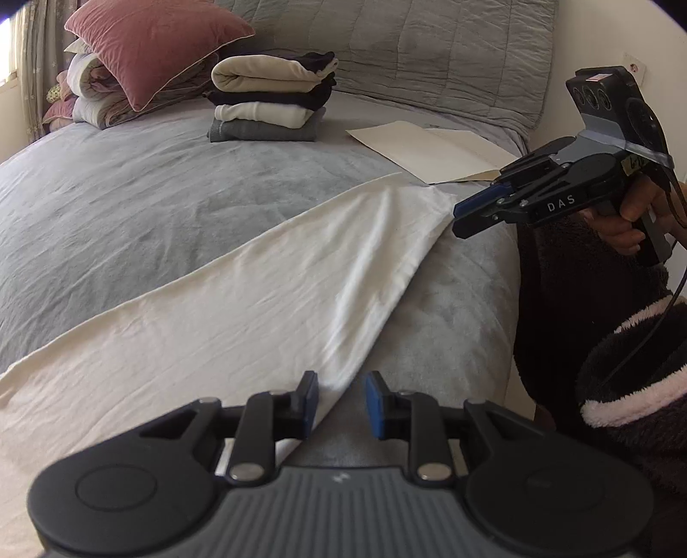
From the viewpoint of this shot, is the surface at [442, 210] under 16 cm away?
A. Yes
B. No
B. No
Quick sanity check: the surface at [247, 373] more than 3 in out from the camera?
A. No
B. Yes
B. Yes
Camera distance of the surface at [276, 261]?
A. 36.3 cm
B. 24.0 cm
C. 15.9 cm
B. 24.0 cm
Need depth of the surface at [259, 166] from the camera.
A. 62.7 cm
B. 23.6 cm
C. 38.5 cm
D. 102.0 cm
C. 38.5 cm
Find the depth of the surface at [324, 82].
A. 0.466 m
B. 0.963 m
A. 0.466 m
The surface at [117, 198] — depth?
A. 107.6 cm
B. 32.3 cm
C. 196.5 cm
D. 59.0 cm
B. 32.3 cm
